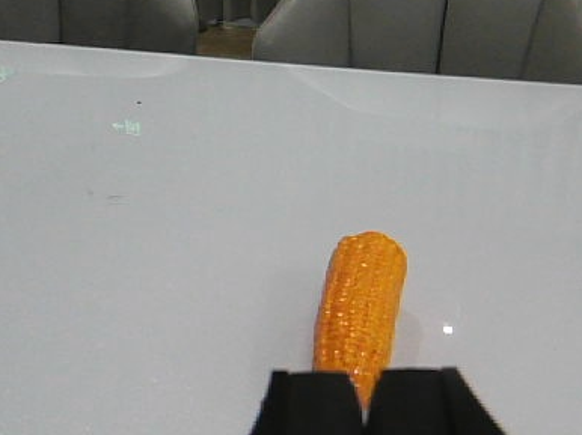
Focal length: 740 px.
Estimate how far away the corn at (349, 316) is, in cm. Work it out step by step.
Physical size: about 4.1 cm
Edge pixels: (318, 310), (395, 325)
Apparent size = sqrt((395 - 318)^2 + (325 - 310)^2) = 78 px
Depth = focal length * physical size / apparent size = 740 * 4.1 / 78 = 38.9 cm
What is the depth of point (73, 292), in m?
0.44
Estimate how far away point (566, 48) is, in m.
0.94
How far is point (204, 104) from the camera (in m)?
0.74
